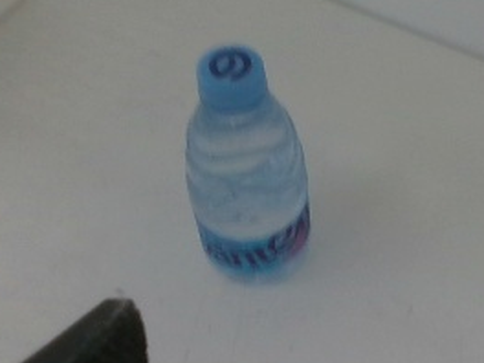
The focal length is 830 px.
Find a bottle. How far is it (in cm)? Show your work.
Position in the image: (246, 158)
Edges: (188, 166), (303, 159)
Apparent size = √((303 - 188)² + (166 - 159)²) = 115 px
Real size ≈ 6.0 cm
Distance = focal length × real size / apparent size = 830 × 6.0 / 115 = 43.3 cm
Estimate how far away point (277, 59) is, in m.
0.61
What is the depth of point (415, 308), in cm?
48.8
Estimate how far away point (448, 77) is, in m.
0.61
